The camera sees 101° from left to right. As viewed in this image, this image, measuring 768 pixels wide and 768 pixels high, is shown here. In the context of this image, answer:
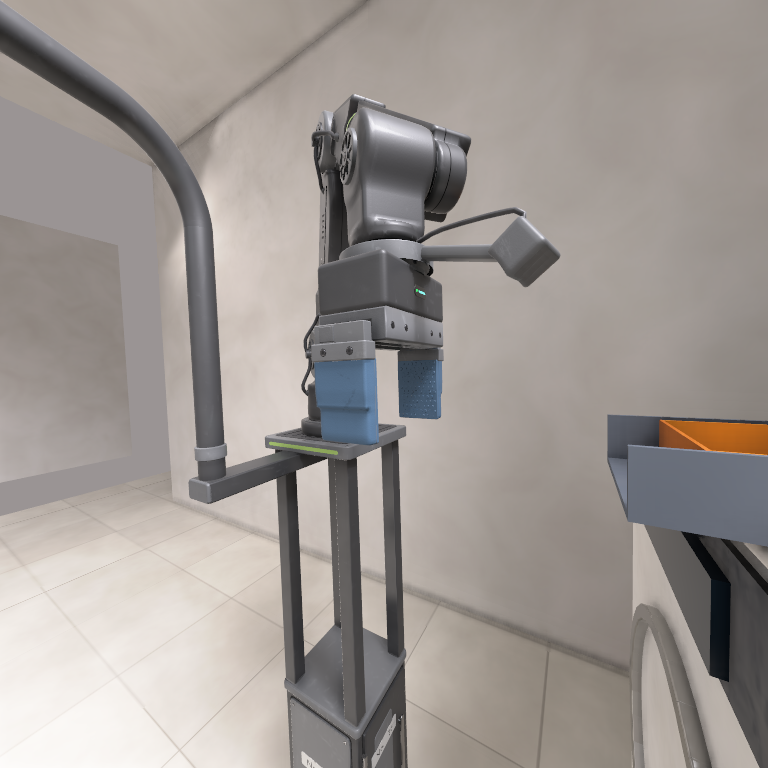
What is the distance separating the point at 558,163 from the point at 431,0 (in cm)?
89.9

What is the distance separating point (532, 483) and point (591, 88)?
4.334 ft

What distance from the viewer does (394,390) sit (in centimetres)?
143.3

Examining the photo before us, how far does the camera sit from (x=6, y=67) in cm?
164.1

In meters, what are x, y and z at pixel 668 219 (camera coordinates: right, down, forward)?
(0.836, -0.484, 0.921)

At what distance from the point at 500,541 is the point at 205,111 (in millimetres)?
2889

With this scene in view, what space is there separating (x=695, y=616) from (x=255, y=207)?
2.263 m

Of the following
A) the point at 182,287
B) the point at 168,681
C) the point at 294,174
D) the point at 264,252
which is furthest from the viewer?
the point at 182,287

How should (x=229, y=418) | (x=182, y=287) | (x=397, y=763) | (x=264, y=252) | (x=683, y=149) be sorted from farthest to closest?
(x=182, y=287)
(x=229, y=418)
(x=264, y=252)
(x=683, y=149)
(x=397, y=763)

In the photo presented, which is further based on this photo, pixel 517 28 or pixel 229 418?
pixel 229 418

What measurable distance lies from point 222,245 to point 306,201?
75.7 cm

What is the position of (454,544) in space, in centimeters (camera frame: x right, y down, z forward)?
(29.8, 67.8, 132.3)

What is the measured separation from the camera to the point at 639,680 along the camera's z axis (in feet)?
1.968

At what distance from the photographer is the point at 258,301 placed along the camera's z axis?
188.6 cm

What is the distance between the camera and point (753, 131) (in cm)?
82.6

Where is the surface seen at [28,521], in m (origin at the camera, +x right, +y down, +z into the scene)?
(-2.576, 0.996, 2.271)

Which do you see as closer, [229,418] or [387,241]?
[387,241]

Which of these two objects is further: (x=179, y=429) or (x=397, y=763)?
(x=179, y=429)

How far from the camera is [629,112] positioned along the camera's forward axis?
0.953 m

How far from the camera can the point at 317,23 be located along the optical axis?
1.480 meters

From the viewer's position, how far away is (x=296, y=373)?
5.752 feet

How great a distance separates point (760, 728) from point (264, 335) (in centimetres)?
199.5

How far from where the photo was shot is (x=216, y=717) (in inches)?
36.74
